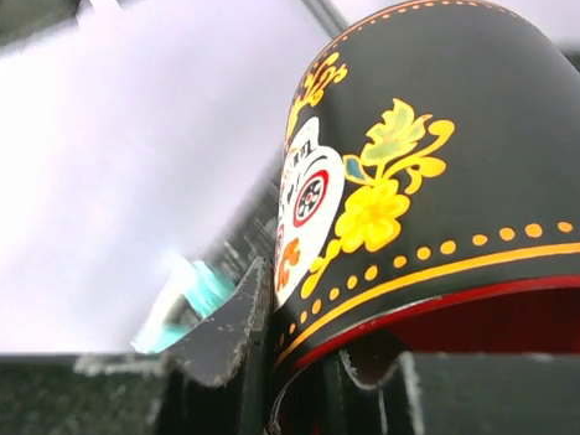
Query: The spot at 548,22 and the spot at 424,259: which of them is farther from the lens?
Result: The spot at 548,22 is further.
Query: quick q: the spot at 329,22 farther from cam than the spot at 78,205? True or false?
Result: True
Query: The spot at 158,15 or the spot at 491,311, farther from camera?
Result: The spot at 158,15, it's more distant.
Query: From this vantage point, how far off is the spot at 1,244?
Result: 716 millimeters.
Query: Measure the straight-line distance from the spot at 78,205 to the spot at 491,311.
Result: Best guess: 723 millimeters.
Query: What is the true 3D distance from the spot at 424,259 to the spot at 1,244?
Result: Approximately 774 millimeters.
